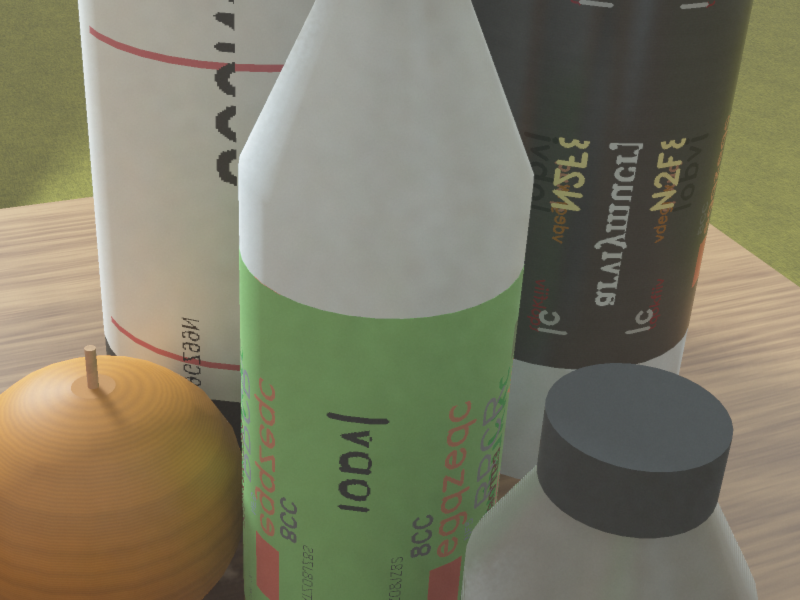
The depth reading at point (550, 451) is 19.7 cm.
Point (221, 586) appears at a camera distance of 31.6 cm.
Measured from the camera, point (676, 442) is 19.3 cm away.
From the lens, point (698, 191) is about 32.5 cm away.
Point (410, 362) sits 23.3 cm from the camera.
